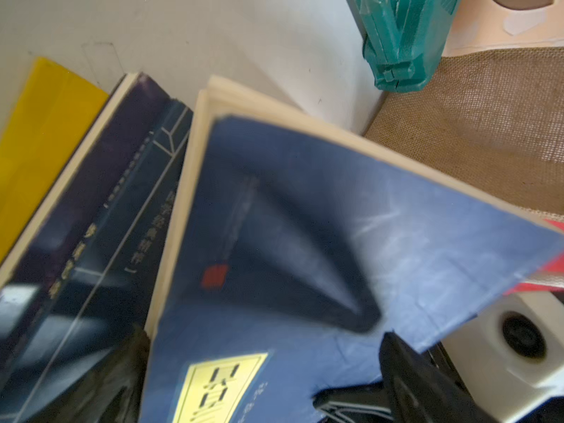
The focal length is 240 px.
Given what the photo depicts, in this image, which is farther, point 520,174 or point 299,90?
point 520,174

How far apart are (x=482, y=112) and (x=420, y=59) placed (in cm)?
9.4

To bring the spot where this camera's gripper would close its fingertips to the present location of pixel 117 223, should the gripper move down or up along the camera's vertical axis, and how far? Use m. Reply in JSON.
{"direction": "up", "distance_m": 0.046}

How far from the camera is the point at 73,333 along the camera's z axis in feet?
0.27

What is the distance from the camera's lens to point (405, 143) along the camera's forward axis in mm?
279

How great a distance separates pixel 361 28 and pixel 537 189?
206mm

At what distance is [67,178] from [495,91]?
0.36 m

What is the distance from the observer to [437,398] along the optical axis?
67mm

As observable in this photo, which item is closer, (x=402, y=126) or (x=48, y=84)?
(x=48, y=84)

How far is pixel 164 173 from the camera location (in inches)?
3.54

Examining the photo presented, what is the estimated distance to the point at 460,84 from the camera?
0.915 ft

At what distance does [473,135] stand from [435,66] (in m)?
0.08

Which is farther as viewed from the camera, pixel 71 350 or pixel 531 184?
pixel 531 184

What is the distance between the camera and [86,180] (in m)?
0.08

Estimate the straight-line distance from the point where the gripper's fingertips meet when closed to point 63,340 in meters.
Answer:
0.07

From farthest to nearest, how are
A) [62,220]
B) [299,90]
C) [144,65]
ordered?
1. [299,90]
2. [144,65]
3. [62,220]

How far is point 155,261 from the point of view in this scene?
0.10 m

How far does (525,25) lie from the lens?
1.464ft

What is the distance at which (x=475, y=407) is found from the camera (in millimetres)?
64

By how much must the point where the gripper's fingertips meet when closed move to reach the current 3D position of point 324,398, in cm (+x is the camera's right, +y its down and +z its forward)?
(3.4, 6.3, 6.0)

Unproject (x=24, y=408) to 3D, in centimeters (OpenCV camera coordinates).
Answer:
(-9.0, 6.4, 7.5)

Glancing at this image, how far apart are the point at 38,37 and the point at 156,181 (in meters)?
0.06

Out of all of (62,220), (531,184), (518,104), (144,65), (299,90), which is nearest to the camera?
(62,220)

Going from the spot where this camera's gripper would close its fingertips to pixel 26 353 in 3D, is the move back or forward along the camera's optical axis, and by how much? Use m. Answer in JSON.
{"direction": "back", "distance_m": 0.023}

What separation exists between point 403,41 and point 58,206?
0.27 meters

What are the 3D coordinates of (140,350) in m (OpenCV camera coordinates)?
(-0.052, 0.048, 0.083)

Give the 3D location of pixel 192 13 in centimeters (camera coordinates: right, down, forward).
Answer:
(-4.5, -9.2, 11.3)
